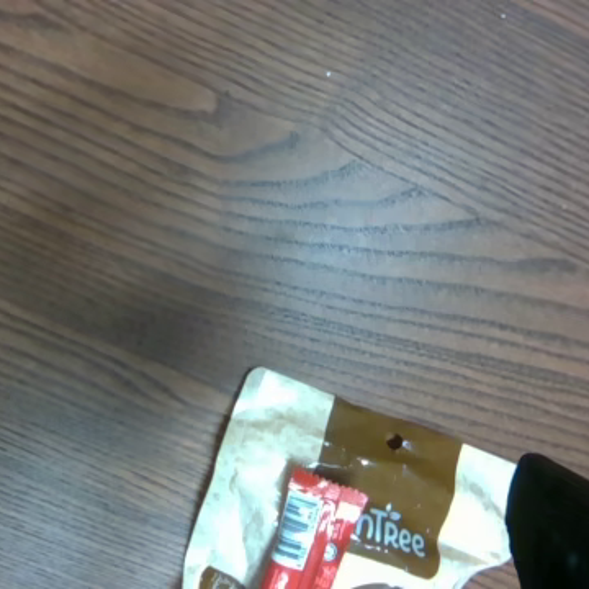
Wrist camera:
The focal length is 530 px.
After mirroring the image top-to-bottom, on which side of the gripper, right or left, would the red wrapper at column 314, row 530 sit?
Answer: right
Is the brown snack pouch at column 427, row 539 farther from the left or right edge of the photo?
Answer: left
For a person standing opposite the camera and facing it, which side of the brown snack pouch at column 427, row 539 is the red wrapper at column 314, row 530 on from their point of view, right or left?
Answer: right
